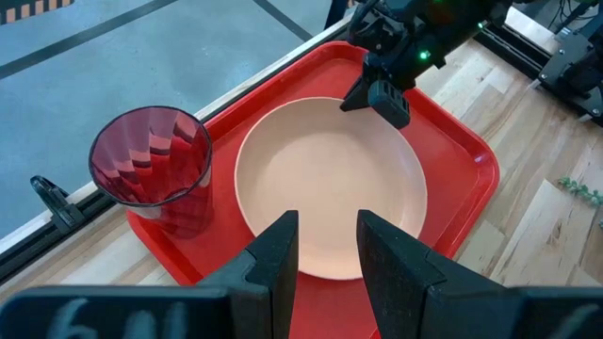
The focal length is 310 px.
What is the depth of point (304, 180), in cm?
41.7
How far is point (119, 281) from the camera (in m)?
0.334
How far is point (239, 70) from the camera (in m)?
1.573
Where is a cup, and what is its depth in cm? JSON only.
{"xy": [149, 159], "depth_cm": 29.2}
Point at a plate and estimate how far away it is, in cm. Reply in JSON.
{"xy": [327, 161], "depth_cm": 43.6}
